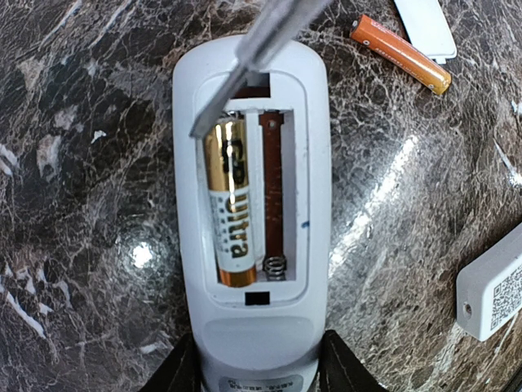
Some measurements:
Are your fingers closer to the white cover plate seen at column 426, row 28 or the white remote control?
The white remote control
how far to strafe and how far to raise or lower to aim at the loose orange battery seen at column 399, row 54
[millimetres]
49 mm to the right and 100 mm up
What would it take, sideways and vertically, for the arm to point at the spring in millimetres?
4 mm to the right and 38 mm up
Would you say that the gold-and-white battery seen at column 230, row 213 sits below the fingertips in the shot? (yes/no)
No
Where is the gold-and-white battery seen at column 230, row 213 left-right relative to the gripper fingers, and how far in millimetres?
8 mm to the left
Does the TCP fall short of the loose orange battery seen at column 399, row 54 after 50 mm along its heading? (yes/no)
No
